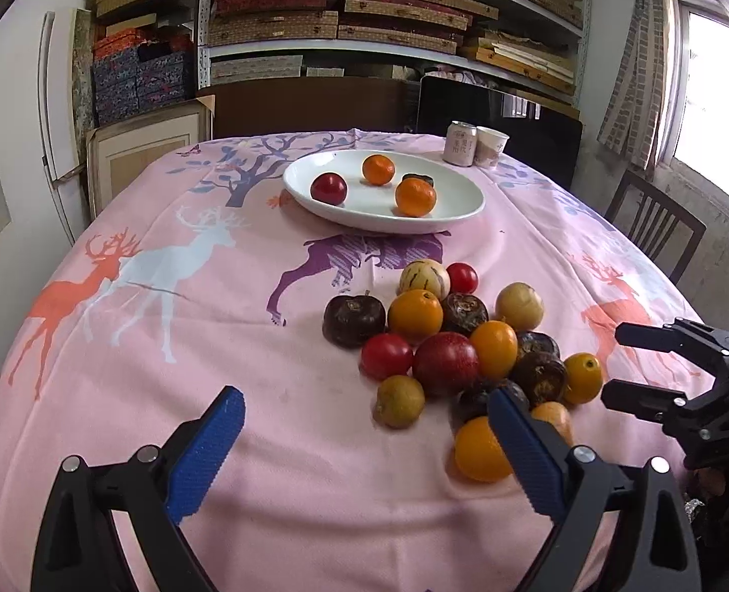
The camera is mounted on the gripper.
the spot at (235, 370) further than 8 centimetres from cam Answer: yes
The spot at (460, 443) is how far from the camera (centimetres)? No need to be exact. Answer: 14
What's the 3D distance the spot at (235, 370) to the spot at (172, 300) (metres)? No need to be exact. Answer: 0.10
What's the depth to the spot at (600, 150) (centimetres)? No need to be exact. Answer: 119
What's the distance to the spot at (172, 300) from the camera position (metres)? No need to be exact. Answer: 0.22
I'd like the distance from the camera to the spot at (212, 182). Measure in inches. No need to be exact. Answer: 17
